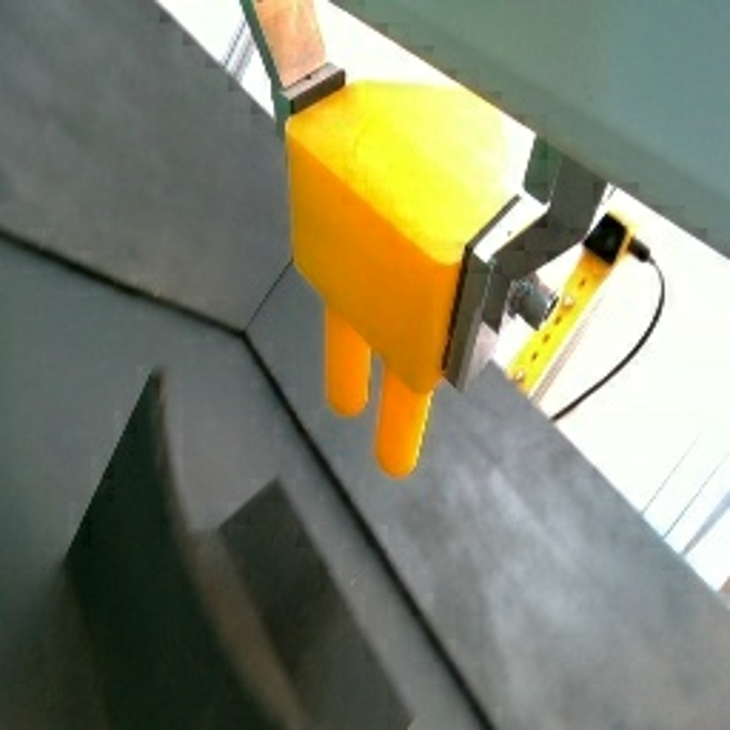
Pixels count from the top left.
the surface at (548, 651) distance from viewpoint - 31.9 centimeters
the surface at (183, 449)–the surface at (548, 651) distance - 27.7 centimeters
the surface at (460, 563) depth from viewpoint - 35.1 centimeters
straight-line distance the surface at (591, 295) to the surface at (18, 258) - 51.9 centimeters
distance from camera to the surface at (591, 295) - 48.1 centimeters
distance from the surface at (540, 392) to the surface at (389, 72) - 47.2 centimeters
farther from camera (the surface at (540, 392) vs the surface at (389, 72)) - the surface at (389, 72)
